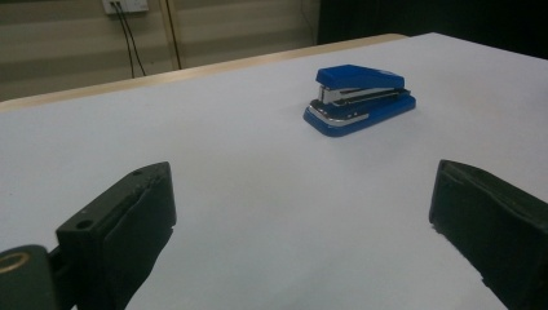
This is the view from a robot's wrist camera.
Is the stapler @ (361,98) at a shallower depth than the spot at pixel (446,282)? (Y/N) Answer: N
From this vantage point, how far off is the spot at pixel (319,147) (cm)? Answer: 26.7 cm
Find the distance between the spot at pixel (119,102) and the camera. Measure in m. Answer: 0.337 m
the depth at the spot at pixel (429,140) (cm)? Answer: 27.9 cm
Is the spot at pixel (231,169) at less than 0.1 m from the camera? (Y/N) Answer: N
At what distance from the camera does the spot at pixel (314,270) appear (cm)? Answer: 16.8 cm
